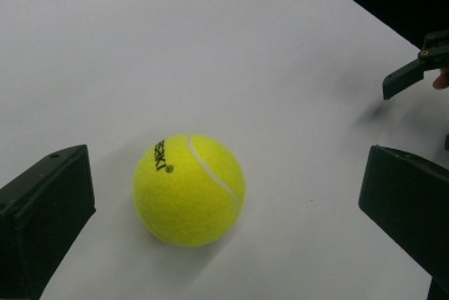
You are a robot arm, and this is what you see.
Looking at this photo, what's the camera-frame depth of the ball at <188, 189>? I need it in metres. About 0.133 metres.
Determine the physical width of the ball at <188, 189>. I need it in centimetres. About 6.1 centimetres.
